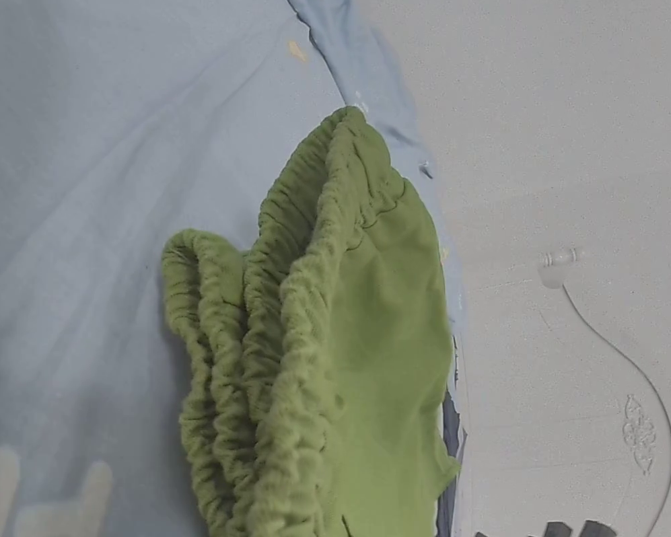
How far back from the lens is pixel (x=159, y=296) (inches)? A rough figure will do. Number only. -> 4
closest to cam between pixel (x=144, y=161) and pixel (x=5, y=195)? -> pixel (x=5, y=195)
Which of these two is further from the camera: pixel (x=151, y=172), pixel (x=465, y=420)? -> pixel (x=465, y=420)
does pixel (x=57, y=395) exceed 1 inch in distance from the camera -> yes
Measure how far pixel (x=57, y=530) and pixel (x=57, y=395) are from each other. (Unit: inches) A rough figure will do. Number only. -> 1
